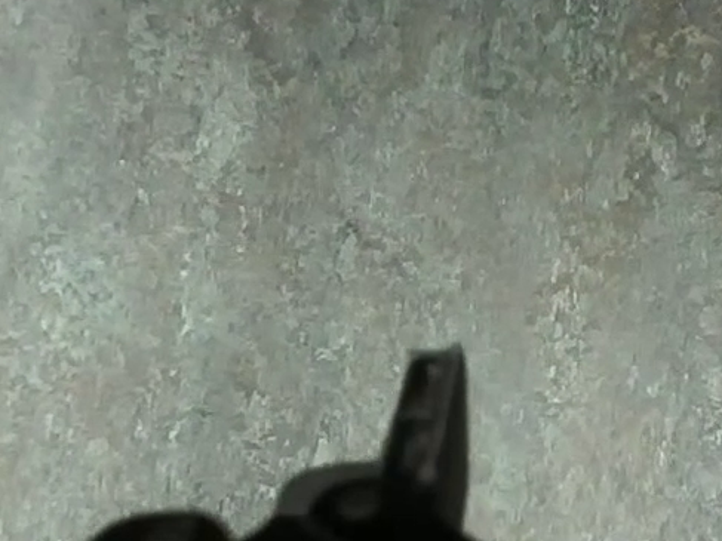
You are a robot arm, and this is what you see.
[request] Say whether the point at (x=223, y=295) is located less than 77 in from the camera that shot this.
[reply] yes
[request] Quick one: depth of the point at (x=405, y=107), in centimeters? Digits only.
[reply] 94.4
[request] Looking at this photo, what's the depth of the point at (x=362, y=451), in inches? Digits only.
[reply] 38.0
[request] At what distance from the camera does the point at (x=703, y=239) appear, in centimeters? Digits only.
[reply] 86.7
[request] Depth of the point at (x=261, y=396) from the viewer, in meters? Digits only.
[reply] 0.994
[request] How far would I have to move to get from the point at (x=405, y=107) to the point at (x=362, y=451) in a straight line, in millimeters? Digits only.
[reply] 302
